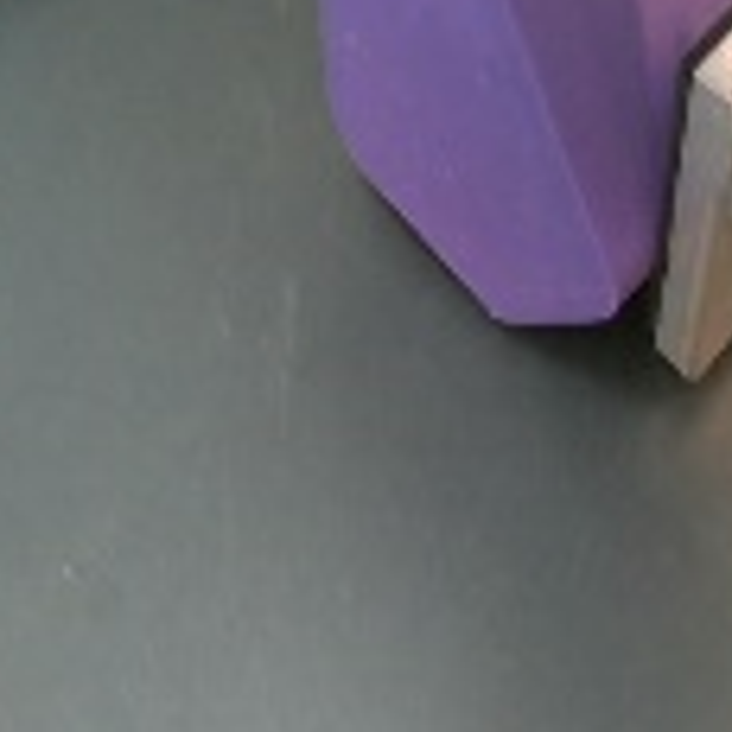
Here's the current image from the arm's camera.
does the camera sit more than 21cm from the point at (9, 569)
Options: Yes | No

No

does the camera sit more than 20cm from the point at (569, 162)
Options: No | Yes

No

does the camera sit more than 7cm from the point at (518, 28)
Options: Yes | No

Yes

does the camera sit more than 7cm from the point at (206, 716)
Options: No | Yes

Yes

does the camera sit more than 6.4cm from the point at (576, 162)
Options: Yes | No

Yes

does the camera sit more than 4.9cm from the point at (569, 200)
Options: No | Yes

Yes

